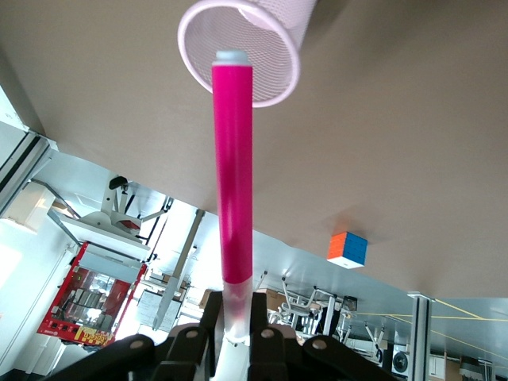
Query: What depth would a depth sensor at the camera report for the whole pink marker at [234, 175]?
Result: ~12 cm
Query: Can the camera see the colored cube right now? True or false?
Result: true
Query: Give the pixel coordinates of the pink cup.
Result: [275, 75]
